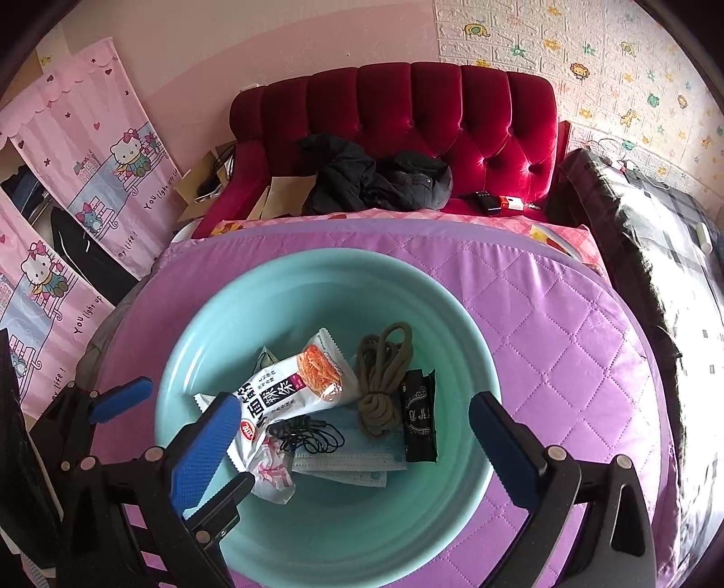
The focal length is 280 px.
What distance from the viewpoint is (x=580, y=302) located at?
0.823 feet

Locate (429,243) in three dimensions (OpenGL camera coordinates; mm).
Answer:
(93, 90, -341)

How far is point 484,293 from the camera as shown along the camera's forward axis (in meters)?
0.29

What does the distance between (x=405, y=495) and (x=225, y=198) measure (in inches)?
40.84

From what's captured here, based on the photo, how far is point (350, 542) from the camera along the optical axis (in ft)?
0.51

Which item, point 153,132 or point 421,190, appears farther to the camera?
point 153,132

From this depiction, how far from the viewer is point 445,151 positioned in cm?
80.5

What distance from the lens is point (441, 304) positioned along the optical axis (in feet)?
0.64

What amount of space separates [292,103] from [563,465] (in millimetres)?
1121

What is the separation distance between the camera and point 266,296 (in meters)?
0.25

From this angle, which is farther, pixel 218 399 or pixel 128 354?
pixel 128 354

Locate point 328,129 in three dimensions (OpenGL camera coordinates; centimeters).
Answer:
(-10.2, 65.4, -82.4)

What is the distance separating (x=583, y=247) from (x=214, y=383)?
52.2 centimetres

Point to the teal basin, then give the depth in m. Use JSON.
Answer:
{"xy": [474, 343], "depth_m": 0.171}

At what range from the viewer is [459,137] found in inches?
29.99

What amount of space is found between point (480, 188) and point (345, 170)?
50.1 cm

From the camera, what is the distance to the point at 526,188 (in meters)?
0.82

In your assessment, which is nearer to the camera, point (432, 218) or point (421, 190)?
point (432, 218)
